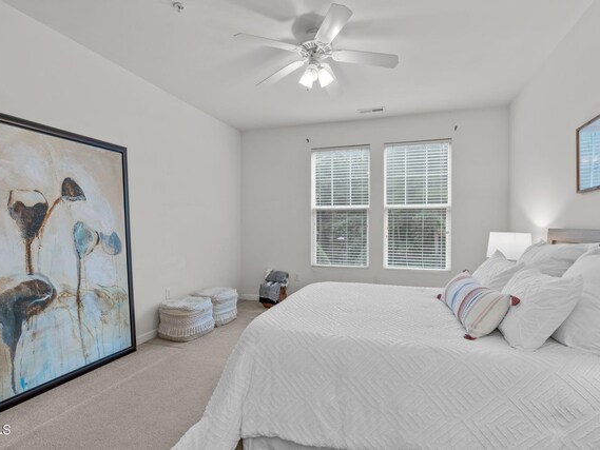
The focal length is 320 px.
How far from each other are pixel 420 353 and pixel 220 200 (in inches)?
147

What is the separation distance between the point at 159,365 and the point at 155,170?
76.9 inches

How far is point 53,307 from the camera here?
2475 mm

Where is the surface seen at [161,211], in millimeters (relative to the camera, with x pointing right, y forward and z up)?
(-1510, 3627, 150)

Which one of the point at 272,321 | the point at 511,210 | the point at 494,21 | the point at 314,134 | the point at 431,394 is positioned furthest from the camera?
the point at 314,134

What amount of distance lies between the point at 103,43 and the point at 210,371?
2.81 m

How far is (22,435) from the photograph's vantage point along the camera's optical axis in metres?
1.94

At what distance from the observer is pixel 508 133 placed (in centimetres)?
390

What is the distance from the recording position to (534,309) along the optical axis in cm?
146

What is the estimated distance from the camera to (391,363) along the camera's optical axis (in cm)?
148

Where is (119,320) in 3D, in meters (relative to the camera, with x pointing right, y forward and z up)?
(-1.64, 3.03, -0.88)

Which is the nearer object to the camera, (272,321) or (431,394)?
(431,394)

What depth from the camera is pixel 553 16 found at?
220 cm

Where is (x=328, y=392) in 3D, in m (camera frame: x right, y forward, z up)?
(0.14, 1.54, -0.80)

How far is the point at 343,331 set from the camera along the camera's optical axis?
5.62ft

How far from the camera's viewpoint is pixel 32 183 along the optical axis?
238cm

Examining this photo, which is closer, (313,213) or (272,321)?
(272,321)

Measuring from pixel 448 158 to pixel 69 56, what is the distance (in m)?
4.09

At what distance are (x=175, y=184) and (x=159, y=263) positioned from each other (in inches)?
36.3

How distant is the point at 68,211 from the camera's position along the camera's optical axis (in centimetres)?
261

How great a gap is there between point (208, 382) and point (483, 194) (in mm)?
3751

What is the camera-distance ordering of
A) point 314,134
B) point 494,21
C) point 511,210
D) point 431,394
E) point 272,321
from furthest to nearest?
point 314,134 > point 511,210 > point 494,21 > point 272,321 > point 431,394

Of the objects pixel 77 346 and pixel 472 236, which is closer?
pixel 77 346
